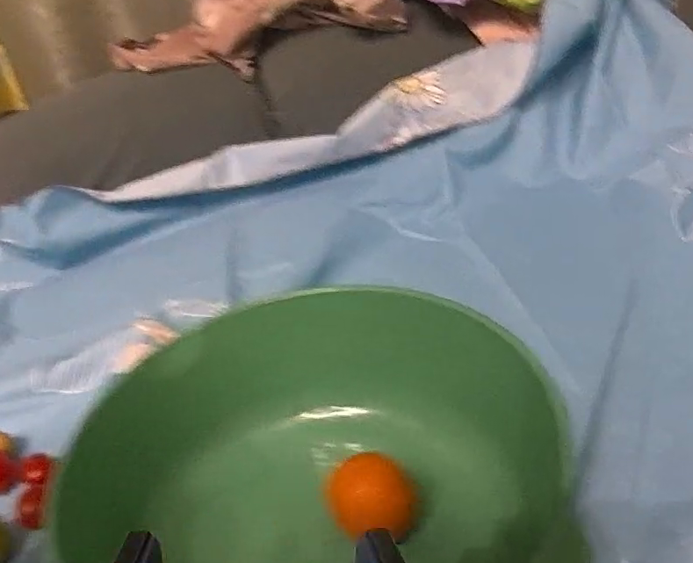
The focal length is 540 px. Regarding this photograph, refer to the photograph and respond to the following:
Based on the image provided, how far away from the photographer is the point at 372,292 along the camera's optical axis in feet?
0.893

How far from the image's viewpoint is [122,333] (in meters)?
0.371

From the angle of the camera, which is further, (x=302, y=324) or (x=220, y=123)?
(x=220, y=123)

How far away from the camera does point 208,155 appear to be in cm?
62.5

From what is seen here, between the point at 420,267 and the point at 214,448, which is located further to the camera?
the point at 420,267

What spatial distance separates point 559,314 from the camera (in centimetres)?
36.1

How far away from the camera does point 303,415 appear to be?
0.953 ft

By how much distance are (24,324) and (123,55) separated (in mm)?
384

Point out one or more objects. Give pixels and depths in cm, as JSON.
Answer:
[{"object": "green bowl", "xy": [178, 416], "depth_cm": 26.5}]

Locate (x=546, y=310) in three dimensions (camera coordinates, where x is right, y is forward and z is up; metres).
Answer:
(0.142, 0.367, -0.015)

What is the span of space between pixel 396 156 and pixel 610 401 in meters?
0.393

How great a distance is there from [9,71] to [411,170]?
3.033 feet

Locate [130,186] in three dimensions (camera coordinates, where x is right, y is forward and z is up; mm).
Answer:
(-247, 598, 120)

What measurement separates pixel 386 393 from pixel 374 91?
1.433 ft

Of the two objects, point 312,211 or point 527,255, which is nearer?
point 527,255

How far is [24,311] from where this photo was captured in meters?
0.520

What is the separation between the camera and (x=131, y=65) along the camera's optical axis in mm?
646

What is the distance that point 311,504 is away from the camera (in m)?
0.253
